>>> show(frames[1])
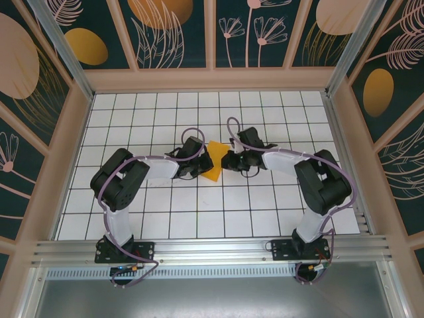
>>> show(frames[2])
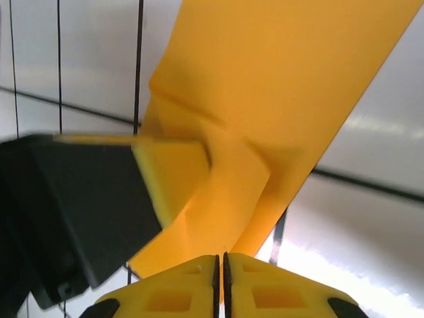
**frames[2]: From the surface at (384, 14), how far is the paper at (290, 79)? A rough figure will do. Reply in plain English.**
Close to 3 centimeters.

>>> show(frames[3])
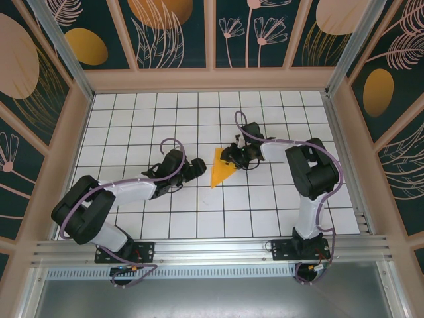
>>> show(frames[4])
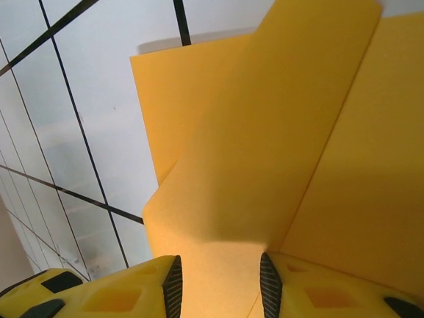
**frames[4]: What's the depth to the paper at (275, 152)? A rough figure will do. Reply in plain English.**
8 centimeters, roughly.

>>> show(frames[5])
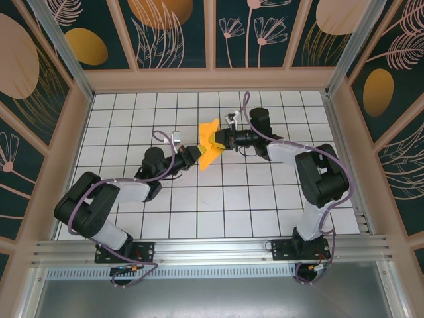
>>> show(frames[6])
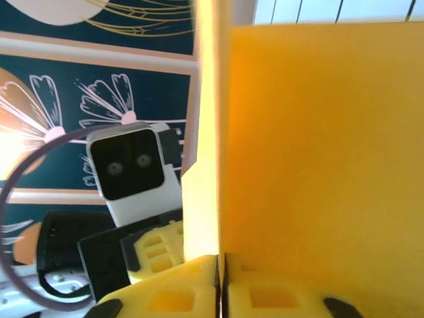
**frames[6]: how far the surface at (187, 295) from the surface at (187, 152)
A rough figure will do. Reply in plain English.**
That's roughly 65 centimeters.

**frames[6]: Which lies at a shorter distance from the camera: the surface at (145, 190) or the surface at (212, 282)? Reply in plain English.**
The surface at (212, 282) is closer to the camera.

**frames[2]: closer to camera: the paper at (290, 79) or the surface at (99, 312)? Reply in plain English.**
The surface at (99, 312) is closer to the camera.

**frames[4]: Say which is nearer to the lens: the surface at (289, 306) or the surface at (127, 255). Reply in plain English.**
The surface at (289, 306), it seems.

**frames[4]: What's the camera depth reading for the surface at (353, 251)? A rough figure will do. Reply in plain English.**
7 centimeters, roughly.

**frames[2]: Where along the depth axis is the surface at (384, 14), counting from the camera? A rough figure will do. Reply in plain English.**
Around 9 centimeters.

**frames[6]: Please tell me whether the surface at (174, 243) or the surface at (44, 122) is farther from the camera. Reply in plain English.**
The surface at (44, 122) is further away.

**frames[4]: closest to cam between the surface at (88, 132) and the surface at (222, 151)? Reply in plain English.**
The surface at (222, 151), I think.

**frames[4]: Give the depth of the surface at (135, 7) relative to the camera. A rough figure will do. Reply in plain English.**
Roughly 10 centimeters.

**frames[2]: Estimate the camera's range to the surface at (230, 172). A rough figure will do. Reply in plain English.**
The camera is 13 centimeters from the surface at (230, 172).

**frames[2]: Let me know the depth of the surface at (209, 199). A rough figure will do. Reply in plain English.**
Roughly 14 centimeters from the viewpoint.

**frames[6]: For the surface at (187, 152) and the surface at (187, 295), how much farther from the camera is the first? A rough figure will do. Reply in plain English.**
Close to 65 centimeters.

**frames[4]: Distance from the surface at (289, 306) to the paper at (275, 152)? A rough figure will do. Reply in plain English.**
The distance is about 4 centimeters.

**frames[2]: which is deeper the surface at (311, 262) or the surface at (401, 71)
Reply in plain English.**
It's the surface at (311, 262).

